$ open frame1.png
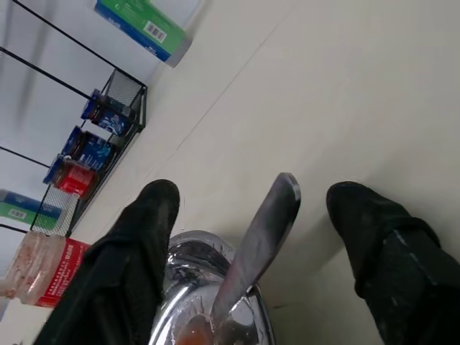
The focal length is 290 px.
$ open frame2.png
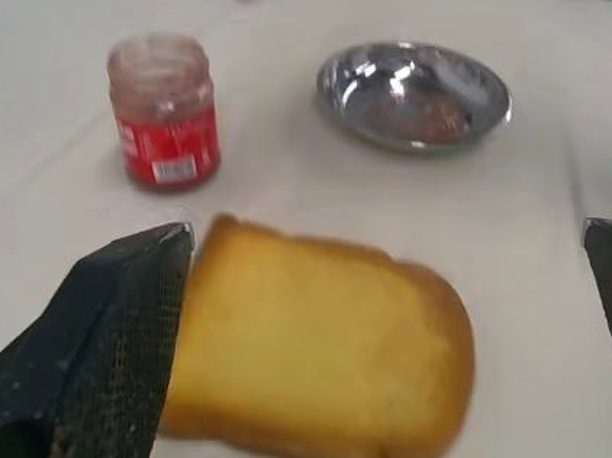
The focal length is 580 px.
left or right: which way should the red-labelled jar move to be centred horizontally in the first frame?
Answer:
right
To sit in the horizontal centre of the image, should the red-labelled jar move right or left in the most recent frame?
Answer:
right
